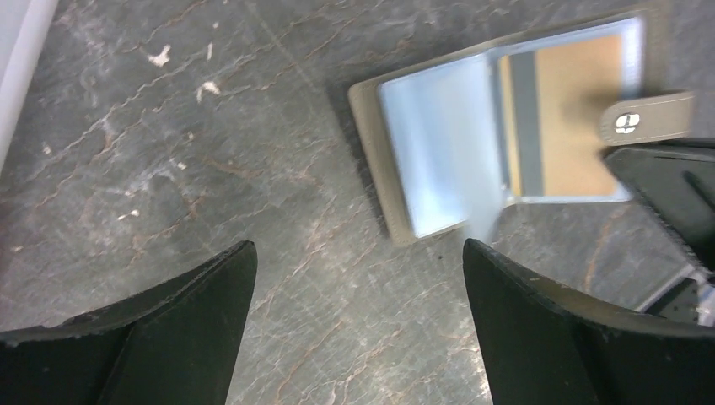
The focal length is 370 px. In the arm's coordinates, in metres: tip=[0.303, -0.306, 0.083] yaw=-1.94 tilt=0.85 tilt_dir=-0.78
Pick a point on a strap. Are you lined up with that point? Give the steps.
Strap: pixel (651, 118)
Where the gripper would land, going straight down: (307, 221)
Offset right in the picture ≈ 0.130 m
Offset up in the picture ≈ 0.054 m
Picture right, in the arm's axes = (cos(yaw), sin(yaw)) = (cos(-1.94), sin(-1.94)) = (-0.361, -0.933)
Picture up, in the arm's axes = (-sin(yaw), cos(yaw)) = (0.933, -0.361)
Move = offset right × picture right + offset up × picture up = 0.130 × (-0.361, -0.933) + 0.054 × (0.933, -0.361) = (0.003, -0.141) m
New position = tip + move = (0.303, -0.306) + (0.003, -0.141) = (0.306, -0.447) m
Distance to move = √(0.003² + (-0.141)²) = 0.141 m
Lined up (within 0.02 m)? 0.141 ≥ 0.02, so no
